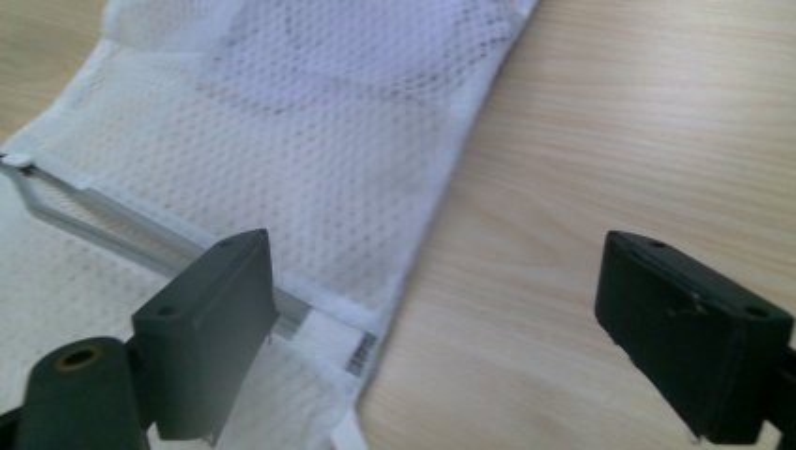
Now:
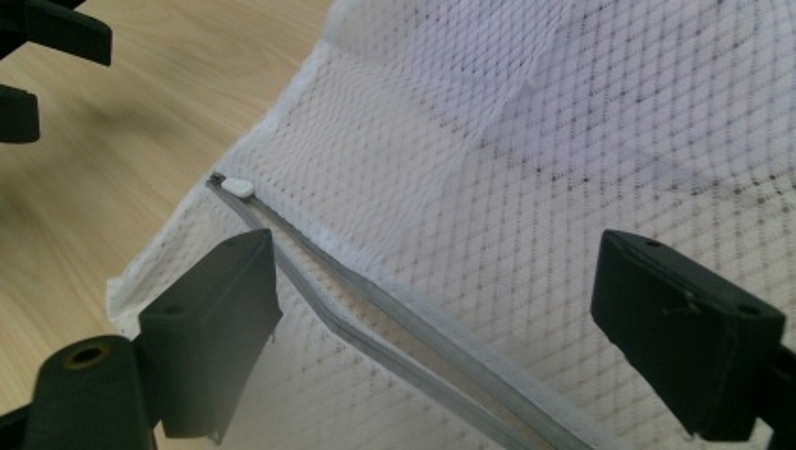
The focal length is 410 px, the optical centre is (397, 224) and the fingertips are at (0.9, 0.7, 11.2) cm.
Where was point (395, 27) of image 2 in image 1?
[164, 21]
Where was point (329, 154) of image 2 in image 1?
[100, 122]
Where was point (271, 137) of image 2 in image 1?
[56, 120]
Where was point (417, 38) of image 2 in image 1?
[183, 27]
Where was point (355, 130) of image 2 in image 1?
[125, 101]
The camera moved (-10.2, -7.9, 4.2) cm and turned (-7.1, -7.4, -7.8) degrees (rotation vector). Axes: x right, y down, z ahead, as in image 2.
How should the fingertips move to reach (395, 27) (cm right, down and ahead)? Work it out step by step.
In image 1: (164, 21)
Lens distortion: small
Corrected for the turn = (164, 21) rotated by (7.1, 7.4, 7.8) degrees = (248, -59)
Parallax in x = 248 − 395 = -147 px
Pixels from centre = 248 − 397 = -149 px
Depth = (focal length × move right − pixels from centre × move ahead) / parallax = (410 × (-10.2) − (-149) × 4.2) / (-147) = (-4182 − (-625.8)) / (-147) = -3556.2 / (-147) = 24.2 cm
Right of the camera = (x − centre x) × depth / focal length = (395 − 397) × 24.2 / 410 = -0.1 cm
Down from the camera = (y − centre y) × depth / focal length = (27 − 224) × 24.2 / 410 = -11.6 cm
Offset = (right, down, depth) − fingertips = (-0.1, -11.6, 24.2) − (0.9, 0.7, 11.2) = (-1.0, -12.3, 13.0) cm
If I closed now, would that point be between the fingertips? no
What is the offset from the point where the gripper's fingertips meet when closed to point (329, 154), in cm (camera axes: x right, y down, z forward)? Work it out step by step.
In image 1: (100, 122)
Lens distortion: small
Corrected for the turn = (100, 122) rotated by (7.1, 7.4, 7.8) degrees = (182, 41)
Parallax in x = 182 − 329 = -147 px
Pixels from centre = 182 − 397 = -215 px
Depth = (focal length × move right − pixels from centre × move ahead) / parallax = (410 × (-10.2) − (-215) × 4.2) / (-147) = (-4182 − (-903)) / (-147) = -3279 / (-147) = 22.3 cm
Right of the camera = (x − centre x) × depth / focal length = (329 − 397) × 22.3 / 410 = -3.7 cm
Down from the camera = (y − centre y) × depth / focal length = (154 − 224) × 22.3 / 410 = -3.8 cm
Offset = (right, down, depth) − fingertips = (-3.7, -3.8, 22.3) − (0.9, 0.7, 11.2) = (-4.6, -4.5, 11.1) cm
If I closed now, would that point be between the fingertips? no
